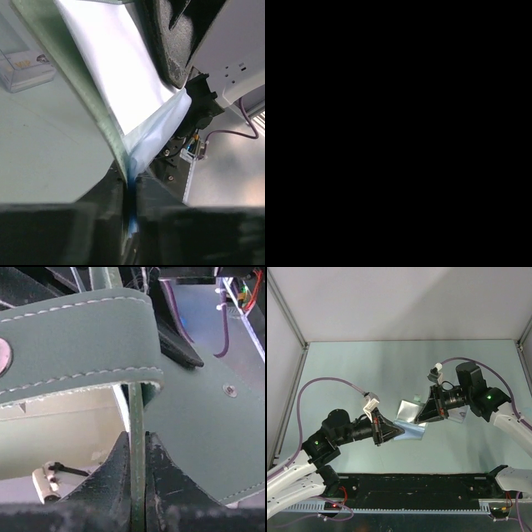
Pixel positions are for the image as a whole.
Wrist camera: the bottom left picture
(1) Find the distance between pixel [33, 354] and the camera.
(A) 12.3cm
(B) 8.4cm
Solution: B
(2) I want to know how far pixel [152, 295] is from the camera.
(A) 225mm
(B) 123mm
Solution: A
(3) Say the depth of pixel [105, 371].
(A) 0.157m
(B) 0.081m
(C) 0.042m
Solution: B
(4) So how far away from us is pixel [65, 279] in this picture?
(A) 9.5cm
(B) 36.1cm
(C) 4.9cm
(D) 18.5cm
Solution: D
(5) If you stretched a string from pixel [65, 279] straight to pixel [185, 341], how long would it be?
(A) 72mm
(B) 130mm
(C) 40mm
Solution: A
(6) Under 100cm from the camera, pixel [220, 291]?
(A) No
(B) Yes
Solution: B
